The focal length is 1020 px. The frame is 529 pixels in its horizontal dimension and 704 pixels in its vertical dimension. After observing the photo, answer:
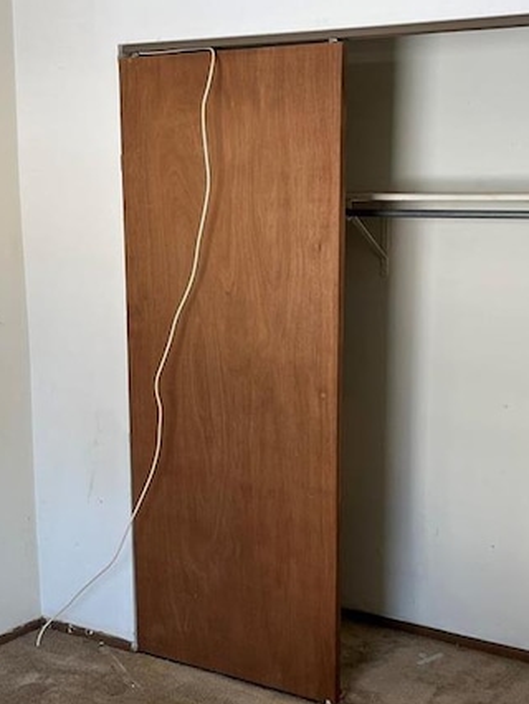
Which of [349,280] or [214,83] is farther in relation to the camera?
[349,280]

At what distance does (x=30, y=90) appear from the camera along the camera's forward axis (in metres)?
3.61

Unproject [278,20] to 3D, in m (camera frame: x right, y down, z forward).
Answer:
(0.04, -0.96, 3.04)

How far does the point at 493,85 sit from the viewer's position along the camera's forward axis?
11.2ft

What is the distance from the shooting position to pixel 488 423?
3.56m

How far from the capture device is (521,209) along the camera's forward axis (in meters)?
3.43

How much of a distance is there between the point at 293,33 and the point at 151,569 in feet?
6.01

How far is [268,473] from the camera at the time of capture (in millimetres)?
3273

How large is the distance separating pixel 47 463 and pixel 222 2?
68.2 inches

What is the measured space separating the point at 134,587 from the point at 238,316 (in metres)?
1.08

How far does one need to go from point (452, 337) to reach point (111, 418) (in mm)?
1231

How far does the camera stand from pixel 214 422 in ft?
11.0

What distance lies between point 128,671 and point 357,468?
1.13 metres

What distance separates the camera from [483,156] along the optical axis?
11.4 feet

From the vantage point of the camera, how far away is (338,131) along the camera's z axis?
303cm

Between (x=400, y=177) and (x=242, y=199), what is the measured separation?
2.33ft

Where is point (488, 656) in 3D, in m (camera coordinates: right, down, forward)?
(0.81, 1.10, 3.60)

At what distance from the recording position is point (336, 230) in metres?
3.06

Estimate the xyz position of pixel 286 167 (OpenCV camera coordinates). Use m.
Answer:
(0.07, -0.55, 3.11)
